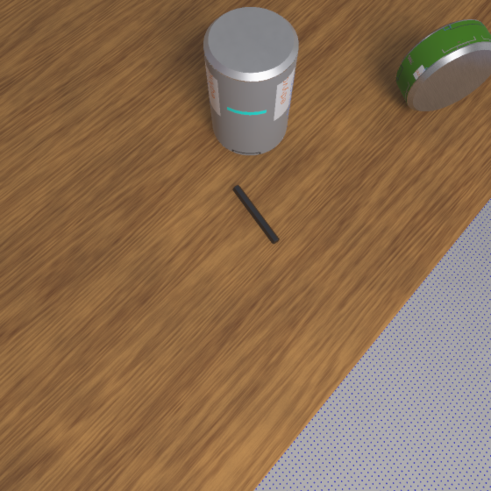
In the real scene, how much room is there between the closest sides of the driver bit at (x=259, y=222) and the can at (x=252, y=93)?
roughly 33 mm
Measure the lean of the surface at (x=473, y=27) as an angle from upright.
roughly 77 deg
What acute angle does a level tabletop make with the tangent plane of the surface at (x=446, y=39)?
roughly 24 deg
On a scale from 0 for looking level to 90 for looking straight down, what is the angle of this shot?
roughly 70 deg
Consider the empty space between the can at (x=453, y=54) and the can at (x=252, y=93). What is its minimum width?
roughly 107 mm
